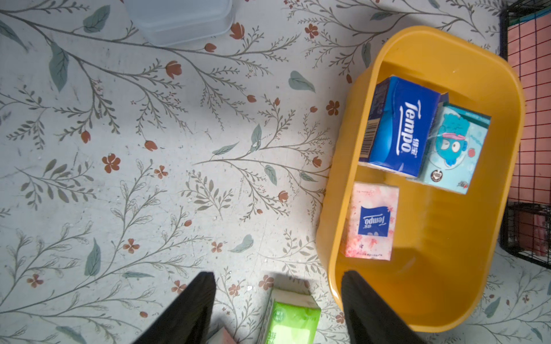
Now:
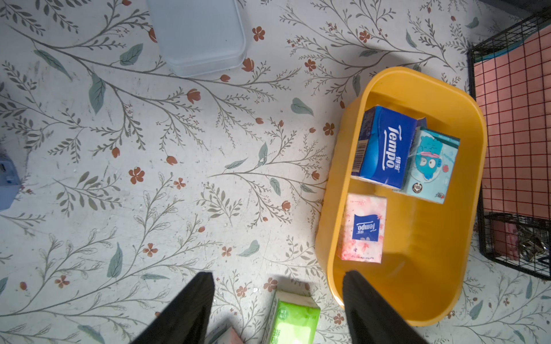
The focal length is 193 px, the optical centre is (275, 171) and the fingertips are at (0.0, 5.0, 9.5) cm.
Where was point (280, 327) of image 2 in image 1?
[275, 329]
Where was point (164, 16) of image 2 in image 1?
out of view
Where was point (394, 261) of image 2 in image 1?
[404, 257]
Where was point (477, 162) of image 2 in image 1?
[510, 144]
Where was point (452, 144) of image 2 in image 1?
[481, 124]
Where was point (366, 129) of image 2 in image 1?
[377, 106]
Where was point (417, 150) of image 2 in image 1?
[438, 130]
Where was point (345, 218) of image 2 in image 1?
[351, 211]
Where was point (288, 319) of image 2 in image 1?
[285, 322]
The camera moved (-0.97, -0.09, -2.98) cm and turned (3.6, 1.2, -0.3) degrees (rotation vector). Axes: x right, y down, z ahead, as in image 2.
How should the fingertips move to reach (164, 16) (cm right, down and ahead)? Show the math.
Same point in image 1: out of view, so can't triangulate
Depth ~ 19.2 cm
Right of the camera ~ -11.1 cm
Down from the camera ~ -14.5 cm
Offset = (right, down, depth) - fingertips = (-11.1, -14.5, 19.2) - (0.0, 5.0, 9.5) = (-11.1, -19.5, 9.7) cm
Between the fingers? no
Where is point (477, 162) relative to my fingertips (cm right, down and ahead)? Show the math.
Same point in image 1: (510, 144)
Lens distortion: small
With the camera's turn undone = (510, 144) rotated by (-3.6, -1.2, 0.3) degrees = (499, 158)
Parallax in x = 499 - 477 = 22 px
Pixels from centre = 499 - 275 = 224 px
Depth = (focal length * move right - pixels from centre * move ahead) / parallax = (193 * (-0.97) - 224 * (-2.98)) / 22 = (-187.21 - (-667.52)) / 22 = 480.31 / 22 = 21.8 cm
Right of the camera = (x - centre x) * depth / focal length = (477 - 275) * 21.8 / 193 = 22.8 cm
Down from the camera = (y - centre y) * depth / focal length = (162 - 171) * 21.8 / 193 = -1.0 cm
Offset = (right, down, depth) - fingertips = (22.8, -1.0, 21.8) - (0.0, 5.0, 9.5) = (22.8, -6.0, 12.3) cm
Between the fingers? no
